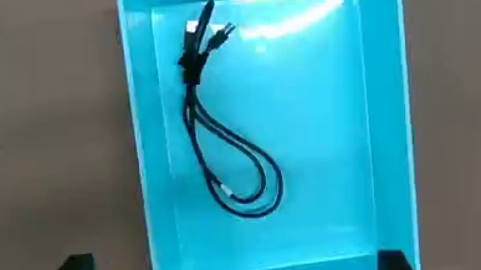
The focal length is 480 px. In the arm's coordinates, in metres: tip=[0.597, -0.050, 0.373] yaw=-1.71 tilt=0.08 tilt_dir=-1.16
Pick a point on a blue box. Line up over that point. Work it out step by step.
Blue box: pixel (308, 77)
Going straight down, the gripper lands at: (237, 113)
Error right in the image ≈ 0.077 m
Error up in the image ≈ 0.037 m
Image right, in the arm's axes = (cos(yaw), sin(yaw)) = (cos(-1.71), sin(-1.71)) = (-0.139, -0.990)
Image up, in the arm's axes = (-sin(yaw), cos(yaw)) = (0.990, -0.139)
Move = error right * image right + error up * image up = 0.077 * (-0.139, -0.990) + 0.037 * (0.990, -0.139) = (0.026, -0.081) m
Target = tip + move = (0.597, -0.050) + (0.026, -0.081) = (0.623, -0.131) m
Length of the move = sqrt(0.026^2 + (-0.081)^2) = 0.085 m
Lined up already (within 0.02 m)? 0.085 >= 0.02, so no
